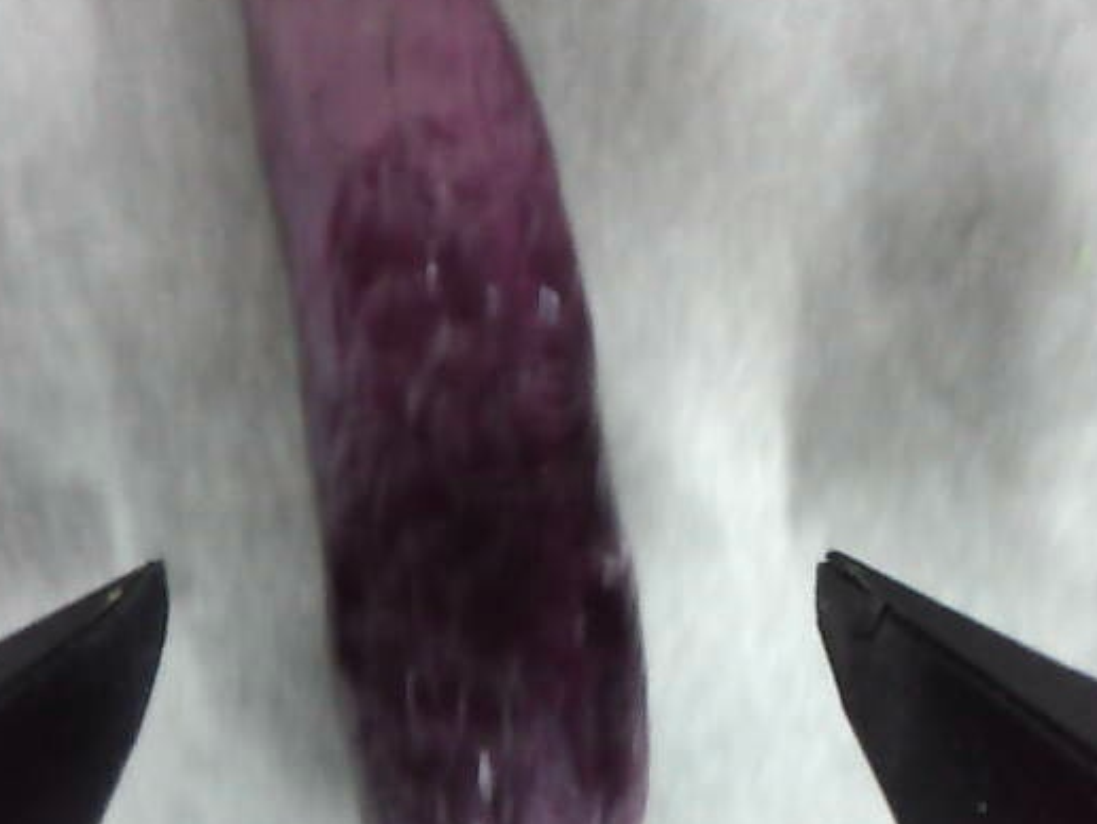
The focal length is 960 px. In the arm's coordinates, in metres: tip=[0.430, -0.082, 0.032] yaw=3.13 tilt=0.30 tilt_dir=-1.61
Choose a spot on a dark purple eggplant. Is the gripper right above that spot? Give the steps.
Dark purple eggplant: at (461, 523)
Where the gripper would land: (495, 589)
Error right in the image ≈ -0.003 m
Error up in the image ≈ 0.013 m
Image right, in the arm's axes = (cos(yaw), sin(yaw)) = (cos(3.13), sin(3.13)) = (-1.000, 0.012)
Image up, in the arm's axes = (-sin(yaw), cos(yaw)) = (-0.012, -1.000)
Move = error right · image right + error up · image up = -0.003 · (-1.000, 0.012) + 0.013 · (-0.012, -1.000) = (0.003, -0.013) m
Goal = tip + move = (0.430, -0.082) + (0.003, -0.013) = (0.433, -0.095) m
Length of the move = √(0.003² + (-0.013)²) = 0.013 m
Lined up (within 0.02 m)? 0.013 < 0.02, so yes
